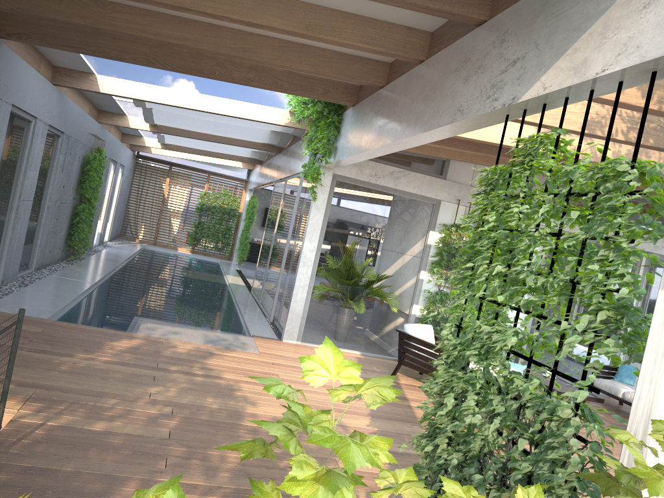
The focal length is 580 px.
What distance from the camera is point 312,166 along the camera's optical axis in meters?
8.61

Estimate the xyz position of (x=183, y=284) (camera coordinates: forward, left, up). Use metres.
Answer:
(13.02, 3.37, -0.82)

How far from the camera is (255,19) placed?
474cm

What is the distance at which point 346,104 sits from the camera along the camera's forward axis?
24.2ft

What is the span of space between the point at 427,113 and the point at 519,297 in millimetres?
2216

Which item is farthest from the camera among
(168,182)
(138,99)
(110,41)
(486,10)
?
(168,182)

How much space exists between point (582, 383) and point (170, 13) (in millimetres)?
5059

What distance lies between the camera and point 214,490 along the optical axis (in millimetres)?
3614

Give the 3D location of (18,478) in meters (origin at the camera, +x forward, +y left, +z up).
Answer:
(3.25, 1.77, -1.30)

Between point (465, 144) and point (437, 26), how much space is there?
9.58ft

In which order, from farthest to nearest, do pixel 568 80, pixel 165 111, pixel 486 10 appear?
pixel 165 111 → pixel 486 10 → pixel 568 80

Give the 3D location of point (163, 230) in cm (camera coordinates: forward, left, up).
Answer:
(2174, 639, 70)

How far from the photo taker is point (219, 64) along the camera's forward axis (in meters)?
6.92

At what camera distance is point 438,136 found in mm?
4730

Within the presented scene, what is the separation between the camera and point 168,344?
275 inches

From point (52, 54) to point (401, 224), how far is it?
5.65 meters

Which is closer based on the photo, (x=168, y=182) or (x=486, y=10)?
(x=486, y=10)

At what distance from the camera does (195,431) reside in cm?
449

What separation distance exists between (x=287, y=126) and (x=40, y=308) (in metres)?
4.81

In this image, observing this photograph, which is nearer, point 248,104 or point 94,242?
point 248,104

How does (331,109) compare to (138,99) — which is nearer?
(331,109)

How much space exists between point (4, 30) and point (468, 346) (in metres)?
6.15

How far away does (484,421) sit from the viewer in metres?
3.13
